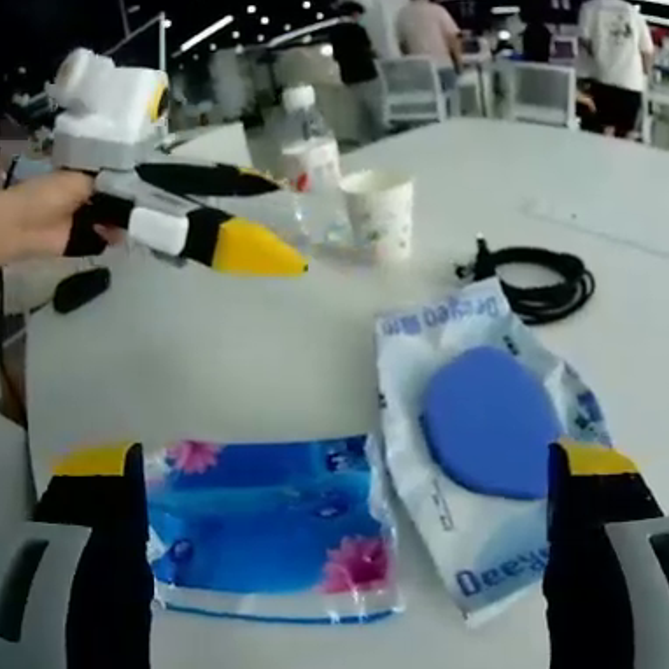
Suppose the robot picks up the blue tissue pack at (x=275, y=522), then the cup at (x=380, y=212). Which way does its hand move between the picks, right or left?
right
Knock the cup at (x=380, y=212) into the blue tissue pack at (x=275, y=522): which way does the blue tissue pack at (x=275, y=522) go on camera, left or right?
left
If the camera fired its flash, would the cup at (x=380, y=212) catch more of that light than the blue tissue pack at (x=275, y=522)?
no
